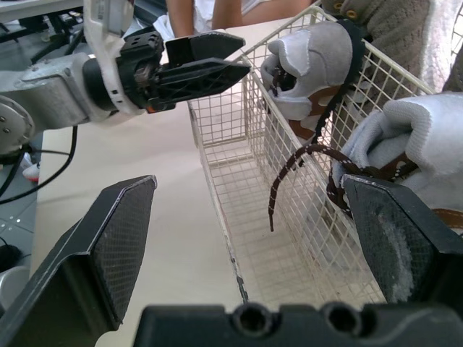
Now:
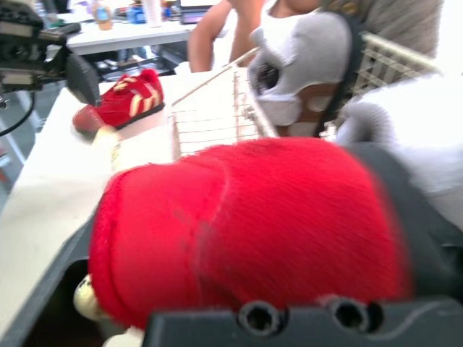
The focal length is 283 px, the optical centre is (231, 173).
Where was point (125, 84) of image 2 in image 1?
hidden
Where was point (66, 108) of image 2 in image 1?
hidden
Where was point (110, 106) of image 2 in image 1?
hidden
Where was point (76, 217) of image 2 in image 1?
hidden
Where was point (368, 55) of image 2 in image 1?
[372, 59]
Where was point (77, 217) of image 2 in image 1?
hidden
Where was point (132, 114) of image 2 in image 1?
hidden
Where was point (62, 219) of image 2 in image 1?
hidden
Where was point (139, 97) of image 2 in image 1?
hidden
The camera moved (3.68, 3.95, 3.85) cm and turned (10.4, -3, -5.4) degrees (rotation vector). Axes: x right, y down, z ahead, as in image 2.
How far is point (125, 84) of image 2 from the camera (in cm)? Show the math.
In image 1: hidden, so can't triangulate
Depth ~ 46.3 cm
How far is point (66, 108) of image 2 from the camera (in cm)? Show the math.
In image 1: hidden, so can't triangulate
Depth ~ 52.7 cm
